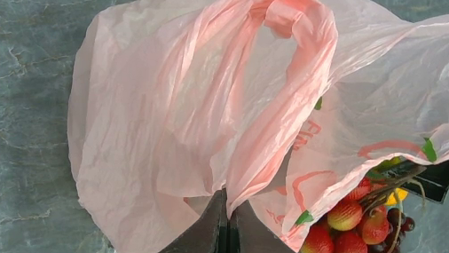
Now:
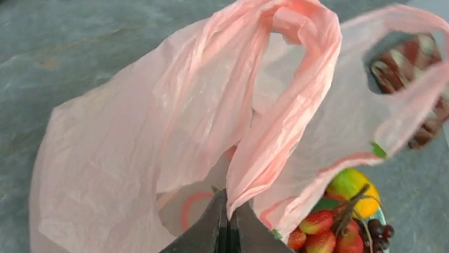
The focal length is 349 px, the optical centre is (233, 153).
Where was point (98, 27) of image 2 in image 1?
out of view
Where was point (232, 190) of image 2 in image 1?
moved
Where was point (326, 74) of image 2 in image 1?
moved
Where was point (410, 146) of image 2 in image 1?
hidden
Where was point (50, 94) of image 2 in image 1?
out of view
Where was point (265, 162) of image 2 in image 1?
moved
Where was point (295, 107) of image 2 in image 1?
moved
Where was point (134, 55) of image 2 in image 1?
out of view
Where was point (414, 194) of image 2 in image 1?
hidden
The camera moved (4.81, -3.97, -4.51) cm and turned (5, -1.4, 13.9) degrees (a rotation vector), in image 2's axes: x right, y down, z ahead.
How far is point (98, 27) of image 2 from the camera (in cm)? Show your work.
In image 1: out of view, so can't triangulate
Depth ≈ 41.2 cm
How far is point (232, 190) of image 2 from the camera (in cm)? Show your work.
In image 1: it moved, so can't triangulate
Depth ≈ 12.0 cm
